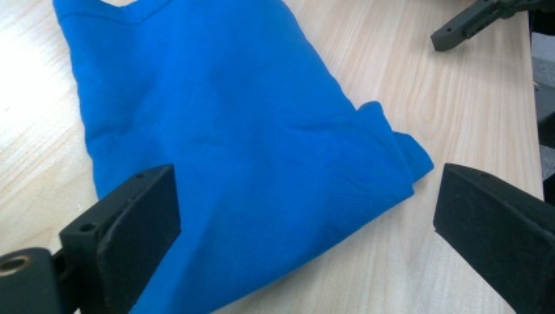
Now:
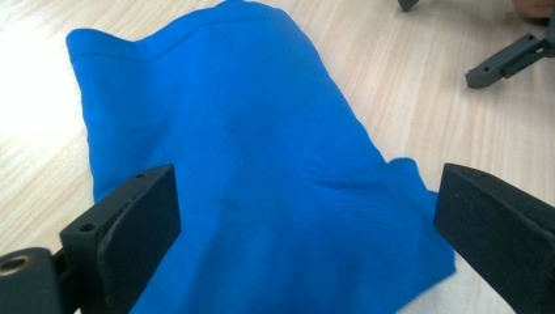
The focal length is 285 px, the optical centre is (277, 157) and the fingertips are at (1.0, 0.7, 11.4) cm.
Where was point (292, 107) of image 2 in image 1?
[270, 63]
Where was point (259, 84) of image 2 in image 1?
[240, 43]
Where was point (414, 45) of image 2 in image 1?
[386, 14]
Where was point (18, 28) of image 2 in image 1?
out of view
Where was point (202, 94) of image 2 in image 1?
[186, 52]
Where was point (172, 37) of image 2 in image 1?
[157, 3]
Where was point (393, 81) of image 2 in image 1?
[366, 45]
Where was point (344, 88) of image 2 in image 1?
[321, 50]
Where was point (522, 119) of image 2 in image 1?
[483, 77]
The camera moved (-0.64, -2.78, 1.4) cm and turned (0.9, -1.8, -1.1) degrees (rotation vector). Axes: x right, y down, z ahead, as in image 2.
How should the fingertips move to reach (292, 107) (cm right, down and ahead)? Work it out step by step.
In image 1: (270, 63)
Lens distortion: small
Corrected for the turn = (270, 63) rotated by (-0.9, 1.8, 1.1) degrees = (281, 68)
Shift in y = 68 - 107 = -39 px
Pixels from centre = 68 - 157 = -89 px
Depth = (focal length * move down - pixels from centre * move ahead) / shift = (285 * (-2.78) - (-89) * 1.4) / (-39) = (-792.3 - (-124.6)) / (-39) = -667.7 / (-39) = 17.1 cm
Right of the camera = (x - centre x) * depth / focal length = (292 - 277) * 17.1 / 285 = 0.9 cm
Down from the camera = (y - centre y) * depth / focal length = (107 - 157) * 17.1 / 285 = -3.0 cm
Offset = (right, down, depth) - fingertips = (0.9, -3.0, 17.1) - (1.0, 0.7, 11.4) = (-0.1, -3.7, 5.7) cm
Between the fingers? no
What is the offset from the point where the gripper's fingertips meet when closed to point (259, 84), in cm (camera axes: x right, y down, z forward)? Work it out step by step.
In image 1: (240, 43)
Lens distortion: small
Corrected for the turn = (240, 43) rotated by (-0.9, 1.8, 1.1) degrees = (251, 48)
Shift in y = 48 - 84 = -36 px
Pixels from centre = 48 - 157 = -109 px
Depth = (focal length * move down - pixels from centre * move ahead) / shift = (285 * (-2.78) - (-109) * 1.4) / (-36) = (-792.3 - (-152.6)) / (-36) = -639.7 / (-36) = 17.8 cm
Right of the camera = (x - centre x) * depth / focal length = (259 - 277) * 17.8 / 285 = -1.1 cm
Down from the camera = (y - centre y) * depth / focal length = (84 - 157) * 17.8 / 285 = -4.6 cm
Offset = (right, down, depth) - fingertips = (-1.1, -4.6, 17.8) - (1.0, 0.7, 11.4) = (-2.1, -5.3, 6.4) cm
Between the fingers? no
